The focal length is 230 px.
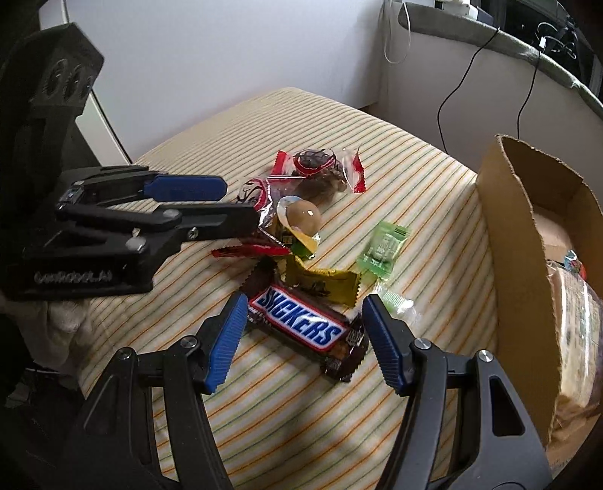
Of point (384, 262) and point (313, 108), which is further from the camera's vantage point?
point (313, 108)

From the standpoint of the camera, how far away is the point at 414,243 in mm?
156

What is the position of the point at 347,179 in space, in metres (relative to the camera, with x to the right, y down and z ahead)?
(0.033, -0.043, 0.168)

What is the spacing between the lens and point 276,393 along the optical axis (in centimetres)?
10.8

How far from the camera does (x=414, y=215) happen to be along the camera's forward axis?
0.558 ft

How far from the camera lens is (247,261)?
0.16 meters

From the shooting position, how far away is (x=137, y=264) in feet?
0.20

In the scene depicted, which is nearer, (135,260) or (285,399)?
(135,260)

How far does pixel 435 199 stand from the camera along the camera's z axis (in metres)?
0.18

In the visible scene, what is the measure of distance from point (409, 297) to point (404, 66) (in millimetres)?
558

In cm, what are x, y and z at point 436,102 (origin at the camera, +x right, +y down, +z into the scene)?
(30.8, -31.5, 40.5)

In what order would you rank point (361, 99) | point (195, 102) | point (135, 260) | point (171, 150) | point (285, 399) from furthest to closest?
1. point (361, 99)
2. point (195, 102)
3. point (171, 150)
4. point (285, 399)
5. point (135, 260)

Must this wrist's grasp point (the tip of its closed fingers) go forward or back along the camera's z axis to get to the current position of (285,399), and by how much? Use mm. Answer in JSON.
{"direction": "back", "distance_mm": 24}

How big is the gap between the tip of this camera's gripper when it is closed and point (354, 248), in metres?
0.05

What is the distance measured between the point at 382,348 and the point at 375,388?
1.97 inches

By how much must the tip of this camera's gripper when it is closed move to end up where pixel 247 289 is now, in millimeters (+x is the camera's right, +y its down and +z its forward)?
(-35, -5, 7)

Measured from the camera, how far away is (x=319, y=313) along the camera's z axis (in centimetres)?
11.8

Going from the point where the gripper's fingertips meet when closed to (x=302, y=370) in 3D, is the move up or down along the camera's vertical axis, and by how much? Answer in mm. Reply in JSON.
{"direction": "down", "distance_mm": 38}

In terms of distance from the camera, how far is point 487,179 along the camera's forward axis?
0.15 m

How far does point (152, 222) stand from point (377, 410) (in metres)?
0.14

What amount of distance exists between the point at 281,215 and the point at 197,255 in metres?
0.07

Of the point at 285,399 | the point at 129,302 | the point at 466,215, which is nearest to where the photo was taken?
the point at 285,399

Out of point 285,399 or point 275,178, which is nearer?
point 285,399

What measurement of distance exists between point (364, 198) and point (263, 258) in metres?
0.10

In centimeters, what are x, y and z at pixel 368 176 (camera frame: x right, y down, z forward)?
(5.9, -5.6, 19.8)

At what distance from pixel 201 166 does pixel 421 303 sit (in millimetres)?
245

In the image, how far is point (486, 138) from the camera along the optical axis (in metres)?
0.35
